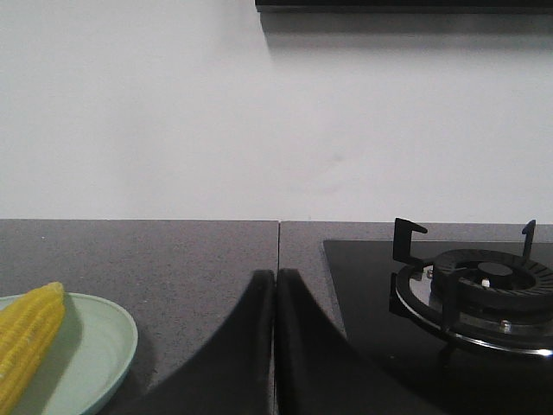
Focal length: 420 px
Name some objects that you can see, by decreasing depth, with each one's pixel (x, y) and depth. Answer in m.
black gas stove: [467, 328]; 0.357 m
light green plate: [92, 351]; 0.328 m
yellow corn cob: [28, 325]; 0.294 m

